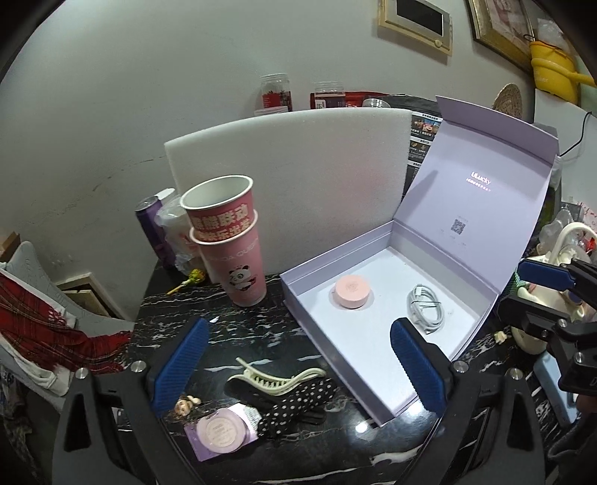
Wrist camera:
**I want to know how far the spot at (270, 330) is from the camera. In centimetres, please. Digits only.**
30.0

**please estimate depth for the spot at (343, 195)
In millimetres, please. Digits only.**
320

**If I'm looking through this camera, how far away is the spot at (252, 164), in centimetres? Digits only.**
27.2

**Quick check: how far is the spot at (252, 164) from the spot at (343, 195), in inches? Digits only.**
5.4

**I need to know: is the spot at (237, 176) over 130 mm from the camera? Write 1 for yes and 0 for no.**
1

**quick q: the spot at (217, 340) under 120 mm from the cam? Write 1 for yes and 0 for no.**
0

